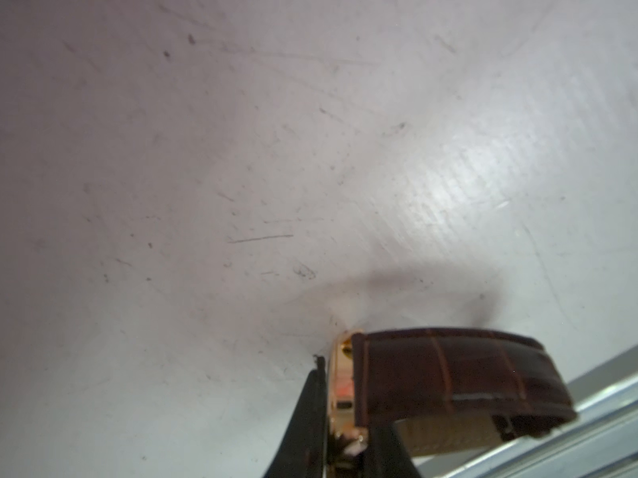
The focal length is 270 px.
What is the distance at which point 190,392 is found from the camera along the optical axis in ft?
0.381

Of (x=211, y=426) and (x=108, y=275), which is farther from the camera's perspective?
(x=211, y=426)

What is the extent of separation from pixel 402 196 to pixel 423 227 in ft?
0.039

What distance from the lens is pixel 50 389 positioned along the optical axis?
4.77 inches

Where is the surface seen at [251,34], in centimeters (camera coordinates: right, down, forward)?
(-1.7, -4.9, 7.0)

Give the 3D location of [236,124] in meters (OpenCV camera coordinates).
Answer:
(-0.023, -0.031, 0.077)

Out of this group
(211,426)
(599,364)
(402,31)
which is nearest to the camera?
(402,31)

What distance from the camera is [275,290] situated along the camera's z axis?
9.6 centimetres

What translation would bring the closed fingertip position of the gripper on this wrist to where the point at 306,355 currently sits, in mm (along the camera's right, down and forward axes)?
(-12, -7, 9)

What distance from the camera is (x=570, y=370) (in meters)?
0.098

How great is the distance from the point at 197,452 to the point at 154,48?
151 mm

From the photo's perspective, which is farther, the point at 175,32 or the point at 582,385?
the point at 582,385

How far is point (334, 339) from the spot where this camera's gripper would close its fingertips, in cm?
1.5

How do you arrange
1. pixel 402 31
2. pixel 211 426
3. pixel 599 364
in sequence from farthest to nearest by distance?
1. pixel 211 426
2. pixel 599 364
3. pixel 402 31

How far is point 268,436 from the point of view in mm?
122

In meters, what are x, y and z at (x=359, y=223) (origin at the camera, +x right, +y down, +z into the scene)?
(0.013, -0.005, 0.084)

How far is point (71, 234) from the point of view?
94mm

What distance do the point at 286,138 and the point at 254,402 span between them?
3.96 inches

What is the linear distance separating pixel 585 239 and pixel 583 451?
97 mm

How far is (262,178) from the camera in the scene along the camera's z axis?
0.082 metres

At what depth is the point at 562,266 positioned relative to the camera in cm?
8.3

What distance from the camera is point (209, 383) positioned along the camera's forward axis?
0.113 meters

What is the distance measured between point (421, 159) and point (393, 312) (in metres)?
0.050

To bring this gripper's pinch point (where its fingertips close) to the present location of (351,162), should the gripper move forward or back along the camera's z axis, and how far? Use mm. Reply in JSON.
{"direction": "back", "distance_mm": 18}

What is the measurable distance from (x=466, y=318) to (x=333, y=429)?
59mm

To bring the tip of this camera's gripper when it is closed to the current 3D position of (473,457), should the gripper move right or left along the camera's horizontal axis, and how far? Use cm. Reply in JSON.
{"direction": "right", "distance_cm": 6.3}
